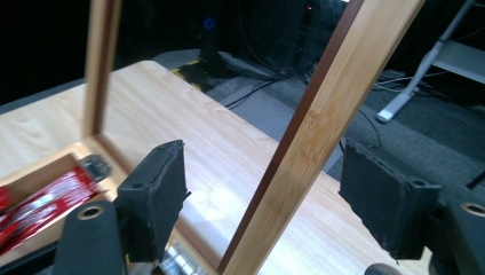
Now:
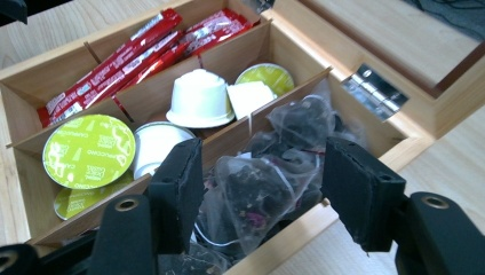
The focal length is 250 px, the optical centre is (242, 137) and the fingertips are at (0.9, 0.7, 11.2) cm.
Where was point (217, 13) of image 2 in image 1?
[64, 174]
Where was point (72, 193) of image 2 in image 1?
out of view
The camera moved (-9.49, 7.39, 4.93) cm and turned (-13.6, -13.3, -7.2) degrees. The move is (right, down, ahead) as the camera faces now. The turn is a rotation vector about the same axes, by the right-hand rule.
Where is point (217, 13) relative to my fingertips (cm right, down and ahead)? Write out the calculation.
Same point in image 1: (64, 174)
Lens distortion: small
Corrected for the turn = (64, 174) rotated by (13.6, 13.3, 7.2) degrees = (141, 97)
Parallax in y = 97 − 13 = 84 px
Pixels from centre = 97 − 137 = -40 px
Depth = (focal length × move down − pixels from centre × move ahead) ÷ parallax = (250 × 7.39 − (-40) × 4.93) ÷ 84 = (1847.5 − (-197.2)) ÷ 84 = 2044.7 ÷ 84 = 24.3 cm
Right of the camera = (x − centre x) × depth ÷ focal length = (217 − 242) × 24.3 ÷ 250 = -2.4 cm
Down from the camera = (y − centre y) × depth ÷ focal length = (13 − 137) × 24.3 ÷ 250 = -12.1 cm
From the fingertips = (right, down, depth) − fingertips = (-2.4, -12.1, 24.3) − (0.9, 0.7, 11.2) = (-3.3, -12.8, 13.1) cm
Between the fingers? no
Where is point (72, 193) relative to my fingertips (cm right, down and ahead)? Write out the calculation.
Same point in image 1: out of view, so can't triangulate
Depth by eye ≈ 16.9 cm
Right of the camera = (x − centre x) × depth ÷ focal length = (72 − 242) × 16.9 ÷ 250 = -11.5 cm
Down from the camera = (y − centre y) × depth ÷ focal length = (193 − 137) × 16.9 ÷ 250 = 3.8 cm
From the fingertips = (right, down, depth) − fingertips = (-11.5, 3.8, 16.9) − (0.9, 0.7, 11.2) = (-12.4, 3.1, 5.7) cm
Between the fingers? no
